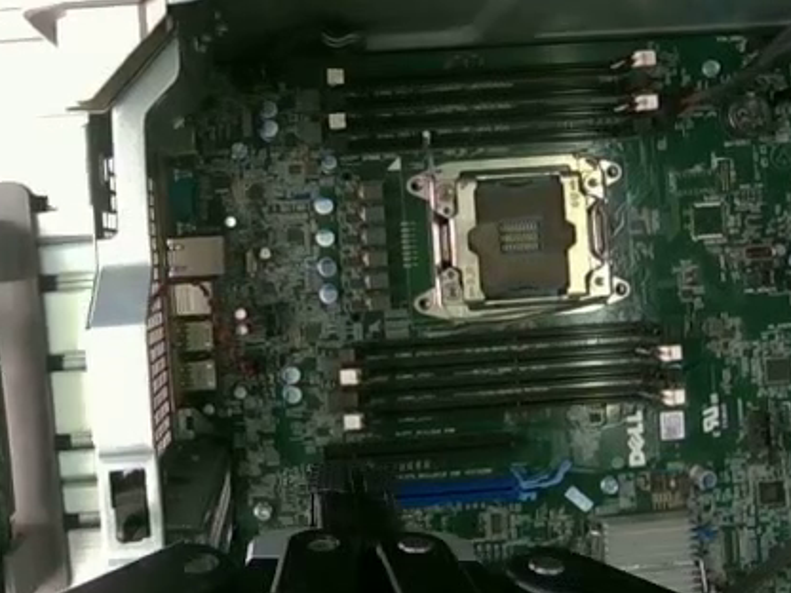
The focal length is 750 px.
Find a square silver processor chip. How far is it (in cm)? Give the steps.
Location: (520, 221)
Opposite edges: (432, 243), (603, 232)
Apparent size = √((603 - 432)² + (243 - 232)²) = 171 px
Physical size ≈ 8.1 cm
Depth = focal length × physical size / apparent size = 750 × 8.1 / 171 = 35.5 cm
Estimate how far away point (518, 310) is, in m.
0.35
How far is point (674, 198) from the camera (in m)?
0.36
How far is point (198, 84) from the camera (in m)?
0.29
